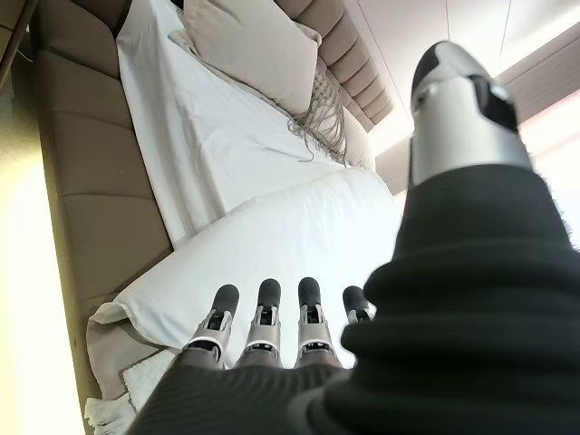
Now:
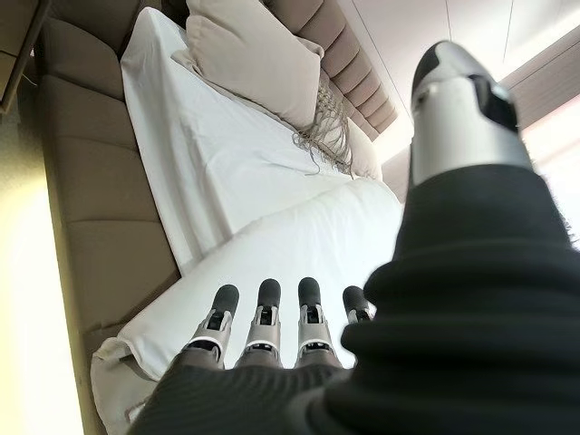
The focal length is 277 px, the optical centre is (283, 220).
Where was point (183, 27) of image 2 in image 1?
[181, 7]
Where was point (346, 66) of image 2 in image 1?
[343, 55]
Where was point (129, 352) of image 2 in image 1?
[124, 316]
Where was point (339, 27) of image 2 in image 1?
[338, 14]
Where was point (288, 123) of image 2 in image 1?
[283, 109]
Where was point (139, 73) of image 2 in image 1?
[135, 52]
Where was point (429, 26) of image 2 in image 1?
[427, 18]
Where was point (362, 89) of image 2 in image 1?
[358, 79]
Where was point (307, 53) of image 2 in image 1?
[305, 40]
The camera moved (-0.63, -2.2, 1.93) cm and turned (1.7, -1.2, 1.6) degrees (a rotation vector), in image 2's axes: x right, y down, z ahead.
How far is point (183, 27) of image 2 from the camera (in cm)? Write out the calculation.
Match in image 1: (181, 7)
Lens distortion: small
Corrected for the turn = (181, 7) rotated by (-1.7, 1.2, -1.6) degrees = (184, 24)
Parallax in y = 24 - 27 = -3 px, too small to triangulate
Depth: about 85.0 cm
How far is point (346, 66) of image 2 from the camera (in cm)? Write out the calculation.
Match in image 1: (343, 55)
Lens distortion: small
Corrected for the turn = (343, 55) rotated by (-1.7, 1.2, -1.6) degrees = (344, 64)
Parallax in x = 344 - 346 = -2 px, too small to triangulate
Depth: about 135.8 cm
